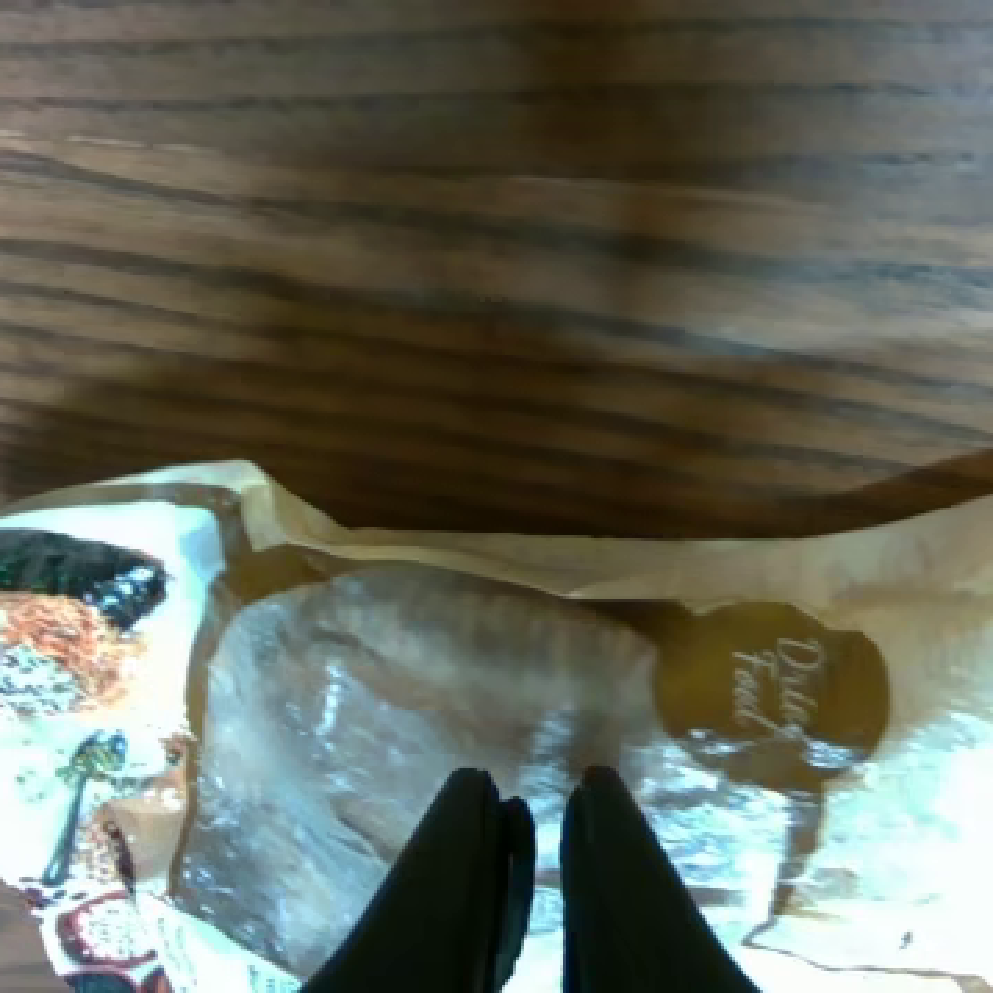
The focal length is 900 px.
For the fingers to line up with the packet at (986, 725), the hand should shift 5.3 centimetres right.
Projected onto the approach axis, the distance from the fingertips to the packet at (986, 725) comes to 0.7 centimetres.
